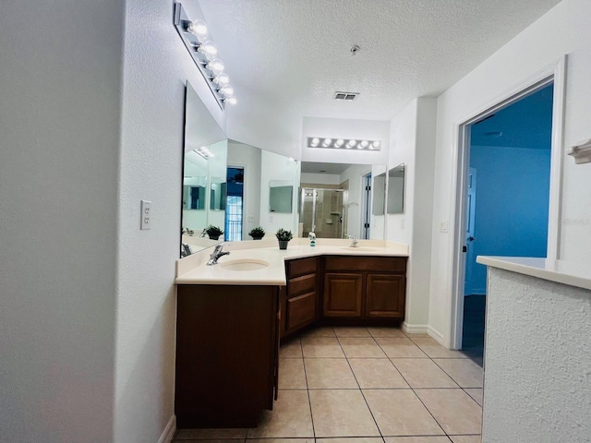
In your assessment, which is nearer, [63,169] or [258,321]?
[63,169]

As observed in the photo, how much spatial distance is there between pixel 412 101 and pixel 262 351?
2696 millimetres

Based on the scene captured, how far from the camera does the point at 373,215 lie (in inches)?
126

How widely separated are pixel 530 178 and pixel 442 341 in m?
3.29

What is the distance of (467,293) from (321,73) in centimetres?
393

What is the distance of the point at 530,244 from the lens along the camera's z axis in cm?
396

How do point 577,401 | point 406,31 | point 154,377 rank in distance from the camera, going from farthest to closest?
point 406,31
point 154,377
point 577,401

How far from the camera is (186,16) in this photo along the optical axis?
130cm

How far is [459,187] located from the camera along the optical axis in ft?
7.38

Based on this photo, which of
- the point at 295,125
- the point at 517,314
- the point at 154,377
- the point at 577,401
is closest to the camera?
the point at 577,401

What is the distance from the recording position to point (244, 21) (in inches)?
64.3

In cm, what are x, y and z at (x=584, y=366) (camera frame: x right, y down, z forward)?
(59, 30, 52)

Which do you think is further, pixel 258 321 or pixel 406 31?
pixel 406 31

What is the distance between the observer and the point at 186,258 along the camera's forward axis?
146cm

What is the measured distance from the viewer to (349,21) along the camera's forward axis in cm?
160

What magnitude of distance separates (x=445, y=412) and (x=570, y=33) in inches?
87.4

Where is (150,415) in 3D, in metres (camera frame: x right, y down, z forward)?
(-0.62, 0.83, 1.10)

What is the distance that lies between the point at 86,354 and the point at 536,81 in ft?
8.47

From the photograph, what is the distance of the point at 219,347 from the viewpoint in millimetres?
1343

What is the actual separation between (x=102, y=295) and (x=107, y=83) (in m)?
0.68

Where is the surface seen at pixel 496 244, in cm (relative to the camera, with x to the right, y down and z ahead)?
(311, 35, 397)

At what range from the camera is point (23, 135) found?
774mm
